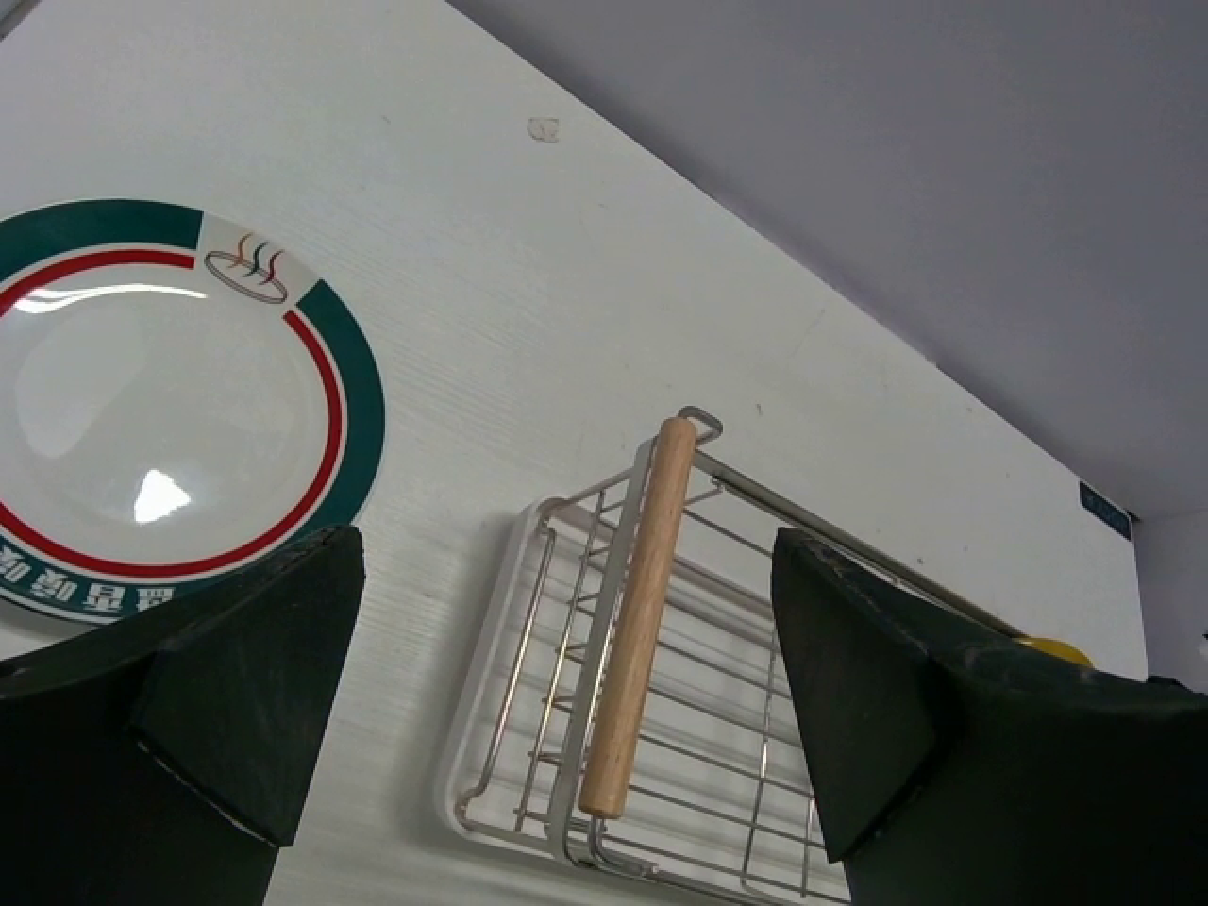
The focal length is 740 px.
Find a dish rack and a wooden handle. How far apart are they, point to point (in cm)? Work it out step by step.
Dish rack: at (627, 744), depth ~ 23.4 cm
Wooden handle: at (623, 699), depth ~ 23.9 cm
Difference in the image plane ~ 1.3 cm
Depth difference = 23.9 - 23.4 = 0.5 cm
Distance = sqrt(difference in the image plane**2 + depth difference**2) = sqrt(1.3**2 + 0.5**2) = 1.4 cm
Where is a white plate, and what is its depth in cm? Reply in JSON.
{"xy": [195, 406], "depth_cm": 35.2}
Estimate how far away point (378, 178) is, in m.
0.456
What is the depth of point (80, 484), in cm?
31.7
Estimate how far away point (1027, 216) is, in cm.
58.8
